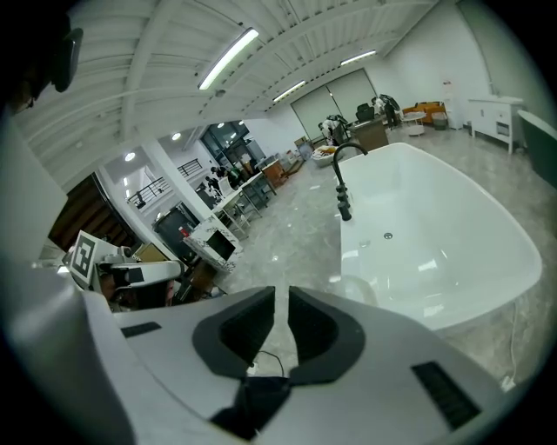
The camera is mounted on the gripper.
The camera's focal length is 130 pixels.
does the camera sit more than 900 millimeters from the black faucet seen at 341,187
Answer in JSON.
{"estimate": false}
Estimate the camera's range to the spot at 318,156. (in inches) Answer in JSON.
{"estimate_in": 131}
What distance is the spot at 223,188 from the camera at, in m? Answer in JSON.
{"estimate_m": 2.88}
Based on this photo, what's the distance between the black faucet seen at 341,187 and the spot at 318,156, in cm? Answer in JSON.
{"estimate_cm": 318}
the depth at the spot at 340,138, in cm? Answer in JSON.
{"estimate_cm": 400}
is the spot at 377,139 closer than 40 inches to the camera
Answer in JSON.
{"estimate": false}
